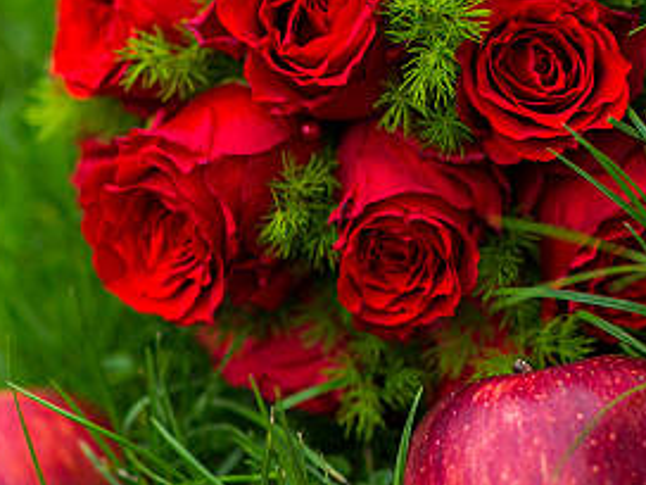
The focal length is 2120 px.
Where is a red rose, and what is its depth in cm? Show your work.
Pixel: (188, 208)
Edges: (129, 305), (252, 103)
Size in the image = sqrt((252 - 129)^2 + (305 - 103)^2) = 237 px
Actual size: about 6.0 cm
Depth = focal length * actual size / size in the image = 2120 * 6.0 / 237 = 53.7 cm
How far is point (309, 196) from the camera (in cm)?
53.5
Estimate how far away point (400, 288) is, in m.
0.516
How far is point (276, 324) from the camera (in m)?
0.562
